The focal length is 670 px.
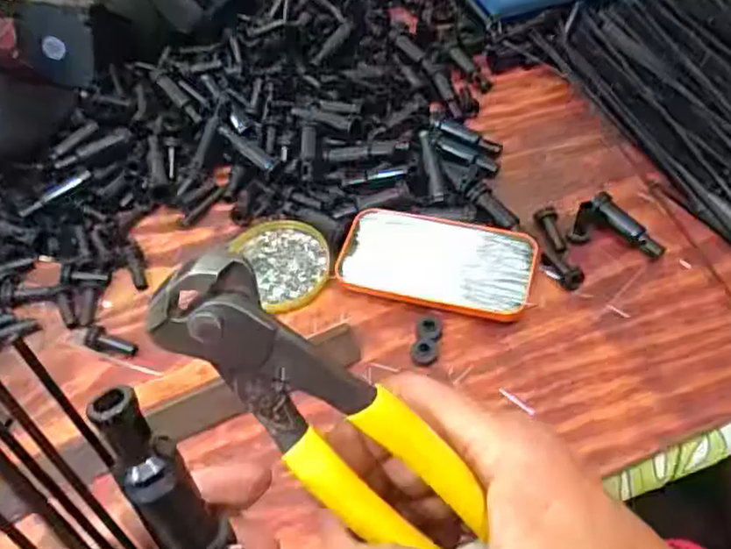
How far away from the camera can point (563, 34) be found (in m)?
0.661

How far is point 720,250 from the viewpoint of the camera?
52.1 centimetres

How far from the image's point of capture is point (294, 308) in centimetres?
51.6

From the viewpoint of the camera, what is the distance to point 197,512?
204 mm

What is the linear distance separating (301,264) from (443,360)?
141mm

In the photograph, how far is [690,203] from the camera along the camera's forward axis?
0.537 m

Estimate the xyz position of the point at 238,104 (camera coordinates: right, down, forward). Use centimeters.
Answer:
(-11.9, -16.0, 63.3)

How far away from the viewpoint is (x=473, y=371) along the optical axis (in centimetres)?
47.0

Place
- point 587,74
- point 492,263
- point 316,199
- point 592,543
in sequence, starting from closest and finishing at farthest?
1. point 592,543
2. point 492,263
3. point 316,199
4. point 587,74

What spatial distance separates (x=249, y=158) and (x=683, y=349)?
1.231ft

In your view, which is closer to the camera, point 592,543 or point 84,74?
point 592,543

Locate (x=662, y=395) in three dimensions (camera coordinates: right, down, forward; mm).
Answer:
(198, 81, 449)

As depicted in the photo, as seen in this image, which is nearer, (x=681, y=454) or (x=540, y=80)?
(x=681, y=454)

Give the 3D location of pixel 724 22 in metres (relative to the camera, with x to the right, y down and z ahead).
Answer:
(0.325, -0.228, 0.609)

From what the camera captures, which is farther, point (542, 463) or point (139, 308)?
point (139, 308)

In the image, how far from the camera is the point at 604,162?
579 mm

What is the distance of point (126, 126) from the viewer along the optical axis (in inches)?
24.76

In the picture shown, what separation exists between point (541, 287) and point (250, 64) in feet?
1.186

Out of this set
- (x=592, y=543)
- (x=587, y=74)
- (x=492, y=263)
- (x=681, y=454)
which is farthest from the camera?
(x=587, y=74)

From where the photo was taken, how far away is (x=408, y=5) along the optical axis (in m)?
0.746

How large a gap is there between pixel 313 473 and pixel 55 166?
498 mm

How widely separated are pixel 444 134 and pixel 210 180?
213 millimetres

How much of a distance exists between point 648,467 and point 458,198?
24.2 cm
